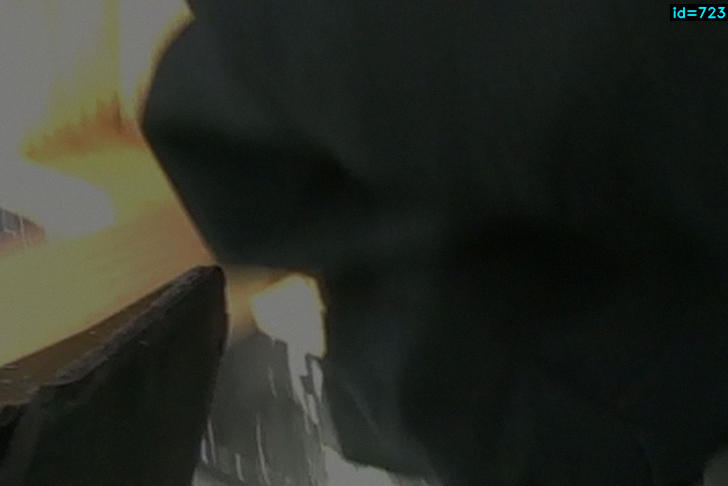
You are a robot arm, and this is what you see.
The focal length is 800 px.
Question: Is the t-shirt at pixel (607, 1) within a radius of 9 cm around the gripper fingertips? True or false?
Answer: true

